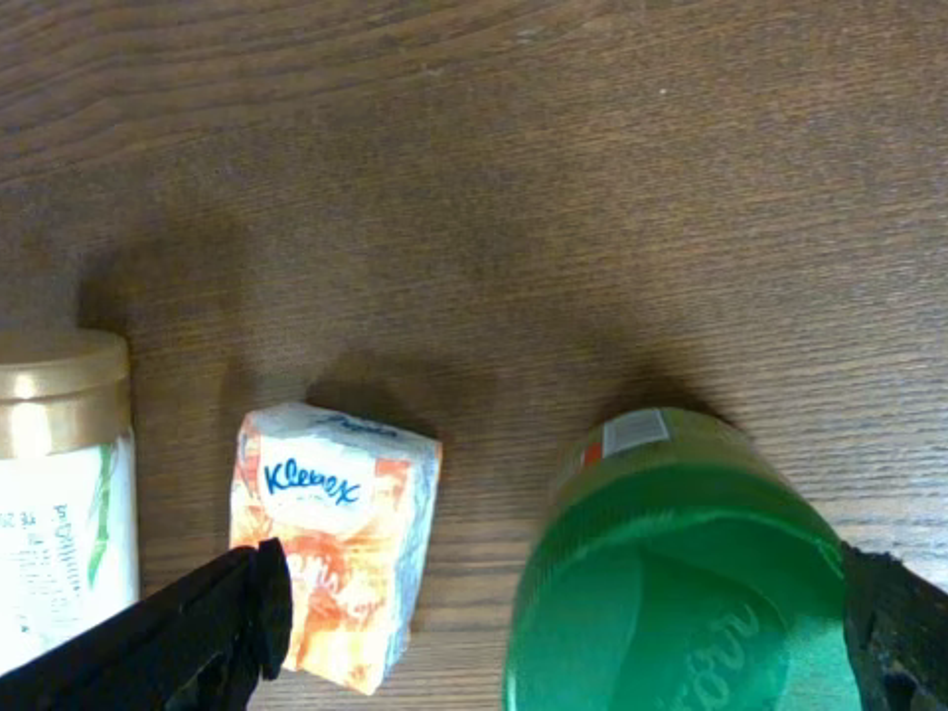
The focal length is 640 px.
<question>A cursor meant for the jar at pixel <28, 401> was placed on the orange-white packet at pixel <334, 480> by mistake. Which direction, as seen in this photo, corrects it: right or left?</question>
<answer>Left.</answer>
<question>An arm moving in from the image's left side grabs the first object it reaches horizontally. Which is it, the orange-white packet at pixel <334, 480> or the jar?</question>
<answer>The jar.</answer>
